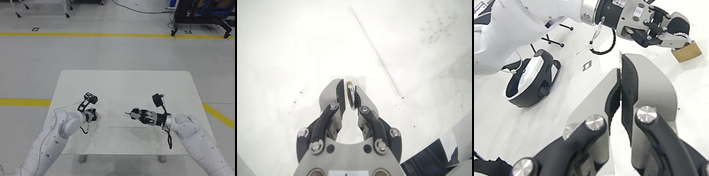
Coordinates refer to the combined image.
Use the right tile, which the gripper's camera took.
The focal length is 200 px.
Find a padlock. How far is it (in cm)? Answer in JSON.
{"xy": [687, 51], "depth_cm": 35.2}
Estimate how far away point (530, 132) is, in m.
2.100
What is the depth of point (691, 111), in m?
0.293
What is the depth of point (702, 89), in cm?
30.6
